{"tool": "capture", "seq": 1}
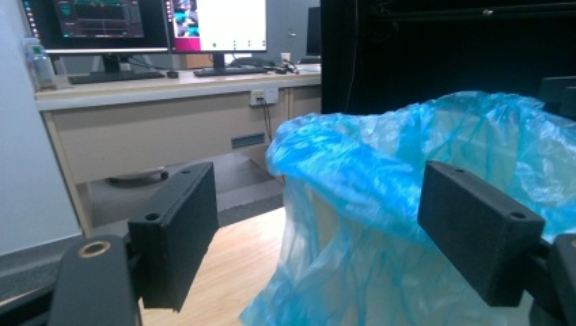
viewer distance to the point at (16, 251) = 4 feet
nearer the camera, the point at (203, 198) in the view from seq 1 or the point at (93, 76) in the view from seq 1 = the point at (203, 198) in the view from seq 1
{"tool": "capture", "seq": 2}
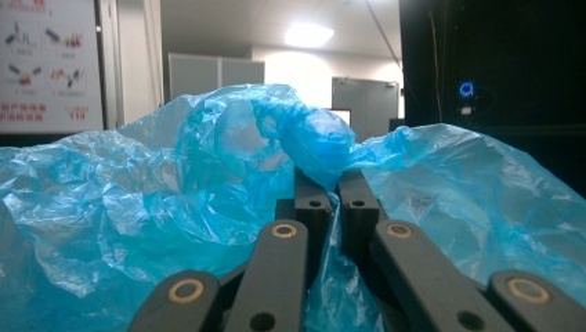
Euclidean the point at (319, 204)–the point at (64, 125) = 5 feet
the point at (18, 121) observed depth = 4 feet
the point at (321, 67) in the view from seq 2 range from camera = 15 feet
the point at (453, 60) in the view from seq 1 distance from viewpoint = 4 feet
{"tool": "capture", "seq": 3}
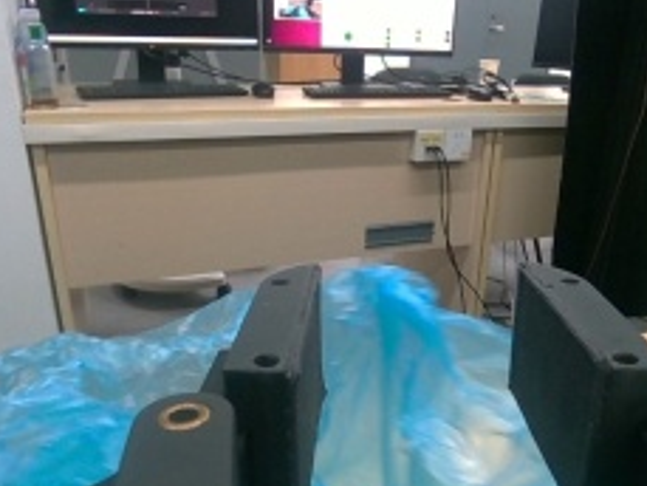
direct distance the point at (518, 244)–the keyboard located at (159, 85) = 5 feet
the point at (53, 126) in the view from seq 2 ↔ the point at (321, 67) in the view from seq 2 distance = 13 feet
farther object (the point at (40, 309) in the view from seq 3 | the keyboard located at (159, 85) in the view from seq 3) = the keyboard located at (159, 85) in the view from seq 3
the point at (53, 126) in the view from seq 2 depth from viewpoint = 4 feet
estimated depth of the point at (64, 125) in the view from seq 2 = 4 feet
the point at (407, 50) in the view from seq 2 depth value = 5 feet
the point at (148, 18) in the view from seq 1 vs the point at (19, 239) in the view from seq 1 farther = the point at (148, 18) in the view from seq 1
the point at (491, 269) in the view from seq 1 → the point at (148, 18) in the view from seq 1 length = 6 feet
